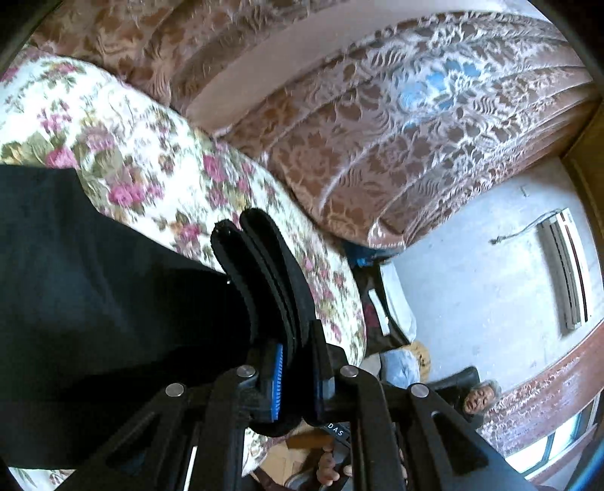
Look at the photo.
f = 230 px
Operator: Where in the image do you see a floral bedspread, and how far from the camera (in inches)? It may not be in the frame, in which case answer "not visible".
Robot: <151, 159>, 10.6 inches
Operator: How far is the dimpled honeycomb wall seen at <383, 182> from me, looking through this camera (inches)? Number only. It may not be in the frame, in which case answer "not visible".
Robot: not visible
